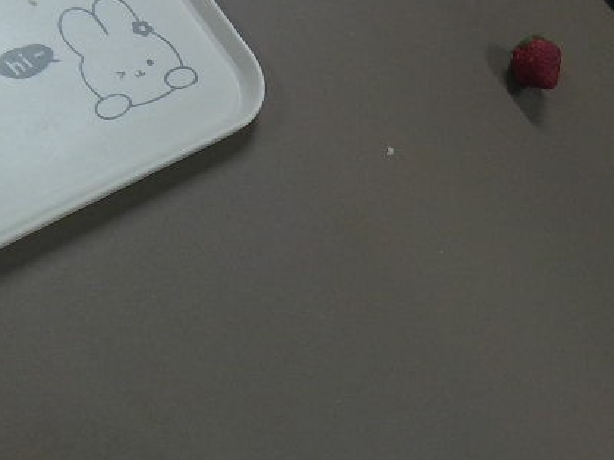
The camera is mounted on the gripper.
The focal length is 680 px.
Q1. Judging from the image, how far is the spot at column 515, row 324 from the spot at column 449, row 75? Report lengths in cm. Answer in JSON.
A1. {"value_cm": 16.3}

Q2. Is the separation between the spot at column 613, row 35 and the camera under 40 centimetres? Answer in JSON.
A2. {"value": false}

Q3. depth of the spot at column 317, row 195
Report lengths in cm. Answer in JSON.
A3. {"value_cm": 35.8}

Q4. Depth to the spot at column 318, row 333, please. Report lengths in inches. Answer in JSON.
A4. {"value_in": 12.9}

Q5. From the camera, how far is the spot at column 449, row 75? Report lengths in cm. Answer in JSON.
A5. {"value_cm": 43.9}

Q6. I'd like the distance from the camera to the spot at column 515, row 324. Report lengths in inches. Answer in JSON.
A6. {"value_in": 15.0}

